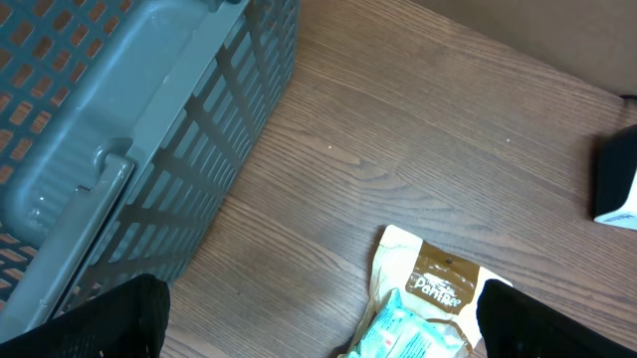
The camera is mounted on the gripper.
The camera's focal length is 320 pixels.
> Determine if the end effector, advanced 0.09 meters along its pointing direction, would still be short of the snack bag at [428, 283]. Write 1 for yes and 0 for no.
1
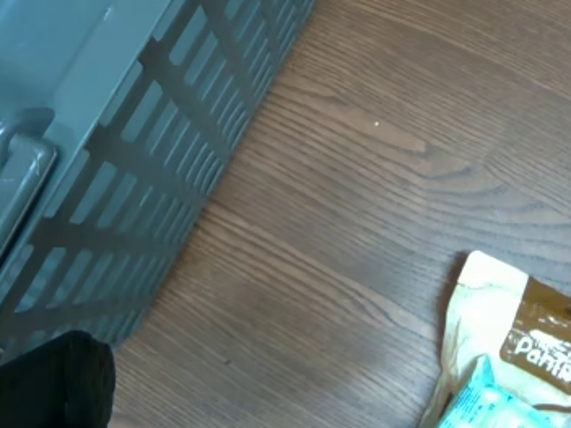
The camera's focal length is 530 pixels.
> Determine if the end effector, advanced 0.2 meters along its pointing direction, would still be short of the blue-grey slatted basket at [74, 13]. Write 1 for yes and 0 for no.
1
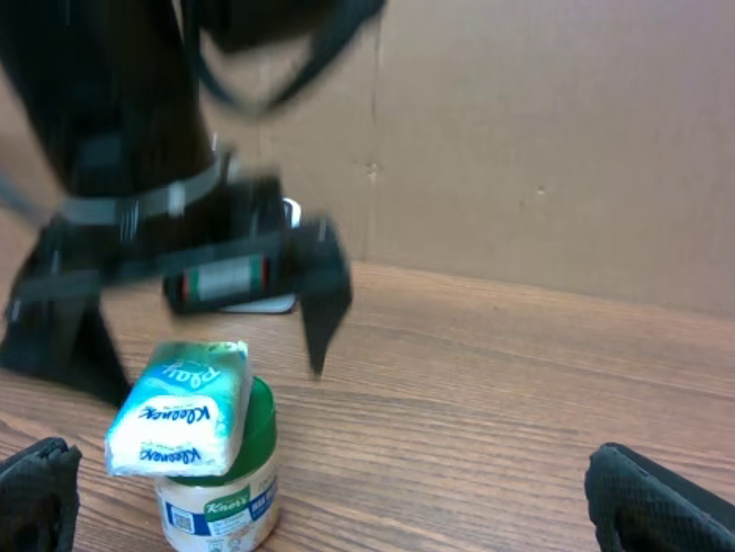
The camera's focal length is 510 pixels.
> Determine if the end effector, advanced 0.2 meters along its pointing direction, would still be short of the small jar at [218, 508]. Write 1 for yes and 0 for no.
0
